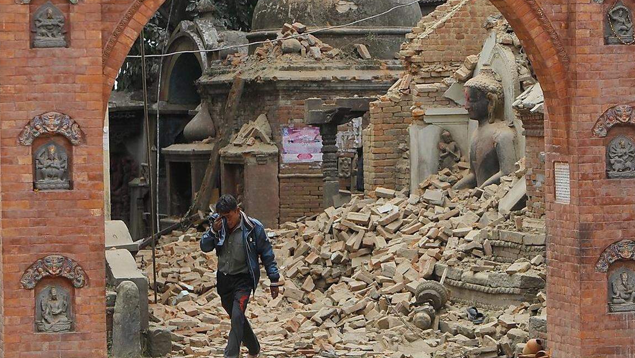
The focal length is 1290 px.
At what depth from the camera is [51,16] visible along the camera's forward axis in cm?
919

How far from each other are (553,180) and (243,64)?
15.9m

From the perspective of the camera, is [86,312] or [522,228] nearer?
[86,312]

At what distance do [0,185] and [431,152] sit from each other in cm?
1057

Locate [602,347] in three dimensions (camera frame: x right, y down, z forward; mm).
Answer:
(2250, 1327, 10165)

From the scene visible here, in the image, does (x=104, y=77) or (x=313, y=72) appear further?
(x=313, y=72)

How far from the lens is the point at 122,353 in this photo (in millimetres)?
11844

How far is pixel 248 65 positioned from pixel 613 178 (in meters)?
16.0

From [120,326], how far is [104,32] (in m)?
3.50

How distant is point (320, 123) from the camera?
22.7m

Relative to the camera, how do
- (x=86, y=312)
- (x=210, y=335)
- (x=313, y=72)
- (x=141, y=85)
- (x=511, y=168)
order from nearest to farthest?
(x=86, y=312) < (x=210, y=335) < (x=511, y=168) < (x=313, y=72) < (x=141, y=85)

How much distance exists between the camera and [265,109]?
81.5ft

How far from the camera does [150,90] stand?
3233cm

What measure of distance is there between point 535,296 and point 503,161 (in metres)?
3.54

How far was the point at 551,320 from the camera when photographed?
10517mm

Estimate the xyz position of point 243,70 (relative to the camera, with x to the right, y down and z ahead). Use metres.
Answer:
(-1.46, -2.14, 25.50)

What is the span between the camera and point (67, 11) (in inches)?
363

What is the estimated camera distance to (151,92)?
3223cm

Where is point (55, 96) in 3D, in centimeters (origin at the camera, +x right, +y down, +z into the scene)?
(-187, -59, 920)

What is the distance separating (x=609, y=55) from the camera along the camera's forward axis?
1012cm

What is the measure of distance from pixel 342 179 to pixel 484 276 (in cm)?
1365

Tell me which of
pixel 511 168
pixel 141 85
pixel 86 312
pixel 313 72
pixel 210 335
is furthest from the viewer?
pixel 141 85

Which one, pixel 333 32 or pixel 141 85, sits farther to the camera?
pixel 141 85
